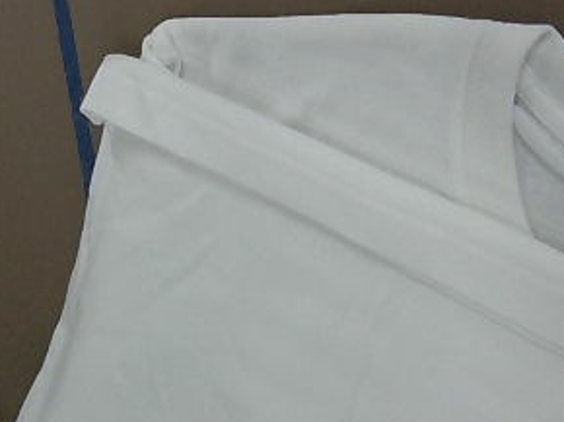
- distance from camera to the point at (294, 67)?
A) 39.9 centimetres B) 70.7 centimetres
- A
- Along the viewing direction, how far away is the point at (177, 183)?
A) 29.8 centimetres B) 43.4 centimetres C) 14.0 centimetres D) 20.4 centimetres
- B
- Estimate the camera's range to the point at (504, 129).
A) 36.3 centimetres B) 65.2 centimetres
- A
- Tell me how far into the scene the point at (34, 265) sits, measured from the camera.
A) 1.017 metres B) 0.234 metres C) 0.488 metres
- C
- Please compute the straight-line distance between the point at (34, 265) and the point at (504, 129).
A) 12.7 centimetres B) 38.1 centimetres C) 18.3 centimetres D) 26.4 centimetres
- D
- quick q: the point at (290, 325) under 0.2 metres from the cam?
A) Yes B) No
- B
